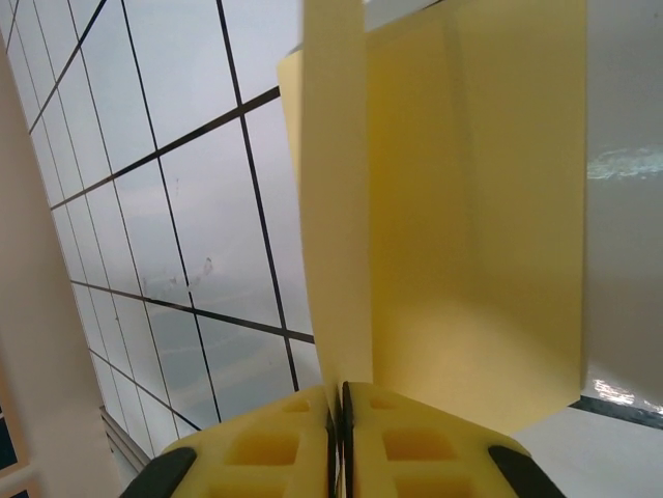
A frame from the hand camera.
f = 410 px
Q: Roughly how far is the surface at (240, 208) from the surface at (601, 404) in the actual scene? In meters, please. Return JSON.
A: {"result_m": 0.154}
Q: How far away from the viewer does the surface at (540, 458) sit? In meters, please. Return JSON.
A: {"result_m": 0.110}
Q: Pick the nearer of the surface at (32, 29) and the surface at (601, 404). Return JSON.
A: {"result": "surface at (601, 404)"}
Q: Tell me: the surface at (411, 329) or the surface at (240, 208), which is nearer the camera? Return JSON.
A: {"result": "surface at (411, 329)"}
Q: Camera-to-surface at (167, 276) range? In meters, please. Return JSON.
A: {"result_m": 0.284}
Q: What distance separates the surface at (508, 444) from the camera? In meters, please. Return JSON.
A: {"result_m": 0.064}
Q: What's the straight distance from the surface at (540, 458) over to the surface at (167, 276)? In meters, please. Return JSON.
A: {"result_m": 0.247}
